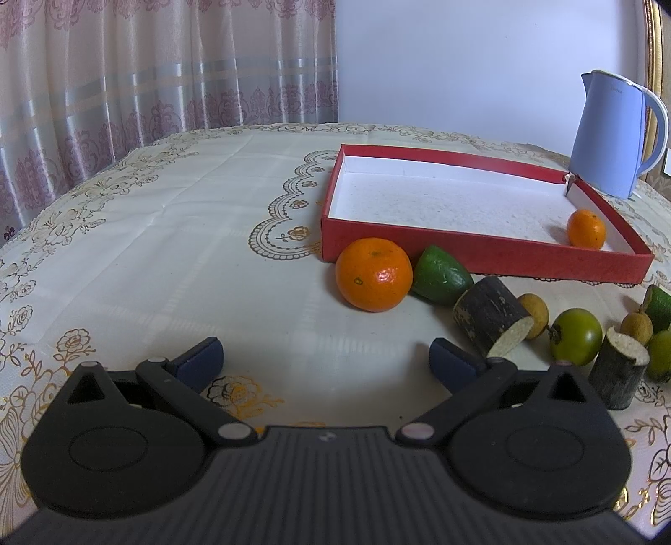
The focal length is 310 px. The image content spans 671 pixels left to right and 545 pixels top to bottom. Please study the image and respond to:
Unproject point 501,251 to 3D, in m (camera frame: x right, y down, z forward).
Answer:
(0.115, -0.009, 0.185)

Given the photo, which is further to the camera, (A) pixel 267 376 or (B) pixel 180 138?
(B) pixel 180 138

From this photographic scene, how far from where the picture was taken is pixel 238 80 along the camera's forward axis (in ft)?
2.67

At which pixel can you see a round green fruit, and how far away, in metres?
[577, 342], 0.120 metres

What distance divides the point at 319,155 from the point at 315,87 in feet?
3.13

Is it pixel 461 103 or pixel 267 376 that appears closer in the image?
pixel 267 376

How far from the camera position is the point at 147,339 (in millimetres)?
154

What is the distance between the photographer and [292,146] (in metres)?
0.46

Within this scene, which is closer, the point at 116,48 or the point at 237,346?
the point at 237,346

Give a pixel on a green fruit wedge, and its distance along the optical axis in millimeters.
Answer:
(440,275), 167 millimeters

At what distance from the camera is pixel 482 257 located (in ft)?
0.63

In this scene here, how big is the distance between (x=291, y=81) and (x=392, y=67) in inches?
15.68

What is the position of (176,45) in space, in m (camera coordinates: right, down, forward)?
(-0.406, -0.591, 0.612)

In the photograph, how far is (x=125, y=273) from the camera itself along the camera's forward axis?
0.20 meters

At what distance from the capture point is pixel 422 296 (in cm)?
17.7

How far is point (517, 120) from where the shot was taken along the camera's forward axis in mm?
891

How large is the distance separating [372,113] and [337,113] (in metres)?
0.17

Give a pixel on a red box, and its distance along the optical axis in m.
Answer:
(482, 253), 0.189 m

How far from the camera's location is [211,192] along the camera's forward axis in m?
0.32

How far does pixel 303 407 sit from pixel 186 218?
21.9 centimetres
